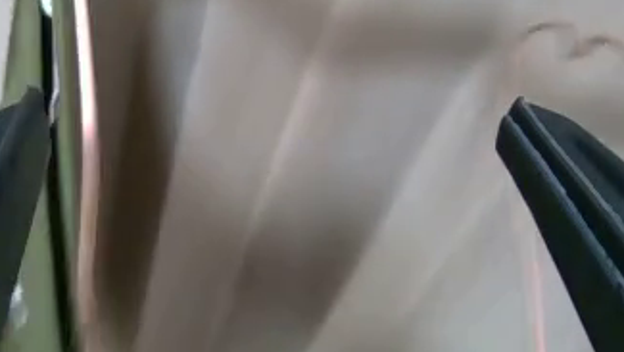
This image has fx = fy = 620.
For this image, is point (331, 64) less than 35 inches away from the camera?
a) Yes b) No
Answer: a
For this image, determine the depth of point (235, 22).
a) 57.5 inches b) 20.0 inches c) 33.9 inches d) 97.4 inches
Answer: b
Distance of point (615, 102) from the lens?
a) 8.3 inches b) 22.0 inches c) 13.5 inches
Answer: b
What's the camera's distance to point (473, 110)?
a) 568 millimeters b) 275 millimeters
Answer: a
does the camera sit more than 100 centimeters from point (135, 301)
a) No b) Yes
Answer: a
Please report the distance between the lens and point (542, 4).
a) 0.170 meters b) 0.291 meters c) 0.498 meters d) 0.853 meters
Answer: c
